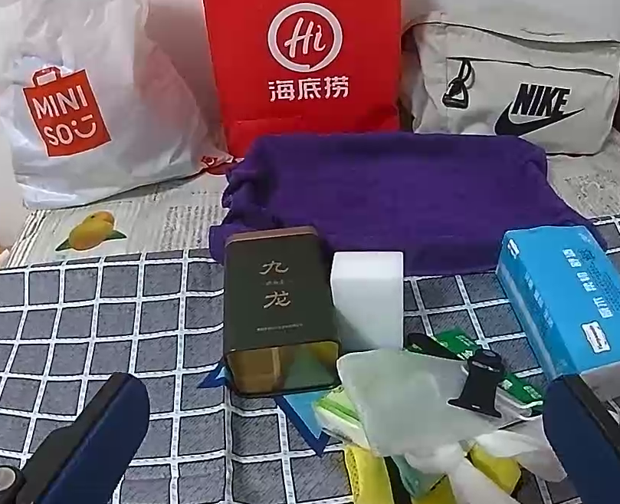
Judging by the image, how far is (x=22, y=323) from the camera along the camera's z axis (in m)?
0.395

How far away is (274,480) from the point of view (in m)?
0.288

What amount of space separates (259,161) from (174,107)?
0.393ft

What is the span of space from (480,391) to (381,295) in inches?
3.76

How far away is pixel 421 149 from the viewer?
0.564 meters

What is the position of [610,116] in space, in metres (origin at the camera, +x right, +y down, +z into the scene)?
(0.440, -0.200, 0.571)

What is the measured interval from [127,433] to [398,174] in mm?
493

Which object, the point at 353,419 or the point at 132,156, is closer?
the point at 353,419

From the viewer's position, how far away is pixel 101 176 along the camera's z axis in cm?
50.7

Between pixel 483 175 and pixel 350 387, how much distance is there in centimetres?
36.7

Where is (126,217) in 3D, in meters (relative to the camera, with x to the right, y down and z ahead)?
(-0.216, -0.039, 0.521)

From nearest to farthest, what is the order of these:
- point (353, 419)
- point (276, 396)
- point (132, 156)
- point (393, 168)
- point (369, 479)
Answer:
point (369, 479), point (353, 419), point (276, 396), point (132, 156), point (393, 168)

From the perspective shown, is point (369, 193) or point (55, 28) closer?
point (55, 28)

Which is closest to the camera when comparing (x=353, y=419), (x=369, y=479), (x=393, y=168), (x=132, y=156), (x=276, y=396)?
(x=369, y=479)

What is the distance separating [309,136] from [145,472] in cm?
41.8

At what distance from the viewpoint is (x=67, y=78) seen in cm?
41.3

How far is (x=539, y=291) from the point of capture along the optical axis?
0.334 metres

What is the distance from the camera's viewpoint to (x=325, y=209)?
49.6 cm

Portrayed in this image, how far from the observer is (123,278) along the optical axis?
1.381 ft

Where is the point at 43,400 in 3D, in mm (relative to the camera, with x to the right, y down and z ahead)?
(-225, 124, 335)

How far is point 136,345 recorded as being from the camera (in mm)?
379

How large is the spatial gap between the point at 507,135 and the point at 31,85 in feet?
1.868

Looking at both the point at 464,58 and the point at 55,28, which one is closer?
the point at 55,28
